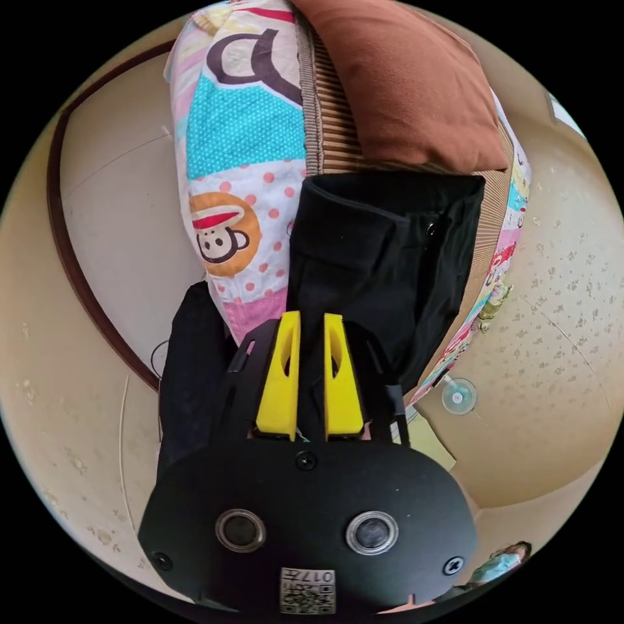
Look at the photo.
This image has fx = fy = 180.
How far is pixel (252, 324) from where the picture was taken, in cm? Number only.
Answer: 21.1
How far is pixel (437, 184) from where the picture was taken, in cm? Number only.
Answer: 18.0
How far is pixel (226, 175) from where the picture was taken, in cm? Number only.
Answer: 10.6
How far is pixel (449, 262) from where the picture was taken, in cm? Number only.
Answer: 30.7
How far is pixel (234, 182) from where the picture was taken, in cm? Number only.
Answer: 11.2
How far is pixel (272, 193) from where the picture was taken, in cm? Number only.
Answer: 13.2
